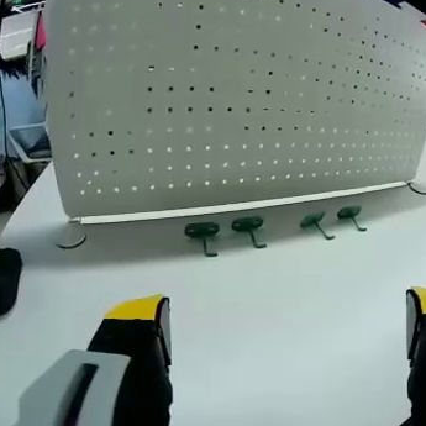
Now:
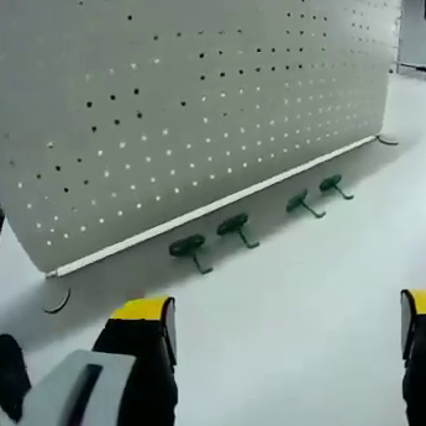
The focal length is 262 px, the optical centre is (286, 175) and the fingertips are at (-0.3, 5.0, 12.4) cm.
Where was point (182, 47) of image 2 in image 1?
[237, 61]
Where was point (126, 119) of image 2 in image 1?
[178, 109]
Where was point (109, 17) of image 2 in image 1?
[179, 20]
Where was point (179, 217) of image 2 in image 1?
[202, 208]
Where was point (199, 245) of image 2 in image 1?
[212, 233]
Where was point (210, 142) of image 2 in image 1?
[246, 149]
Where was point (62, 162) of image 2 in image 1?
[115, 129]
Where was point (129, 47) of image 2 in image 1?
[191, 50]
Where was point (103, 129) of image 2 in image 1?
[156, 112]
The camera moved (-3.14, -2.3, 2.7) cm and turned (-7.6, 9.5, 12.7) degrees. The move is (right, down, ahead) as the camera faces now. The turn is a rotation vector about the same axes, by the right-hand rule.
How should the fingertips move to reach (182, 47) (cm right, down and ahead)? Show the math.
Match in image 1: (237, 61)
Lens distortion: too large to triangulate
Depth ~ 23.6 cm
Right of the camera ~ -11.0 cm
Down from the camera ~ -13.5 cm
Offset = (right, down, depth) - fingertips = (-11.0, -13.5, 23.6) - (-0.3, 5.0, 12.4) = (-10.7, -18.5, 11.2) cm
If I closed now, would that point be between the fingertips? no
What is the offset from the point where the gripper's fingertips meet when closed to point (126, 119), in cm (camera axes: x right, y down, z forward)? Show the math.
Match in image 1: (178, 109)
Lens distortion: too large to triangulate
Depth ~ 22.6 cm
Right of the camera ~ -16.3 cm
Down from the camera ~ -5.8 cm
Offset = (right, down, depth) - fingertips = (-16.3, -5.8, 22.6) - (-0.3, 5.0, 12.4) = (-16.0, -10.8, 10.2) cm
If I closed now, would that point be between the fingertips? no
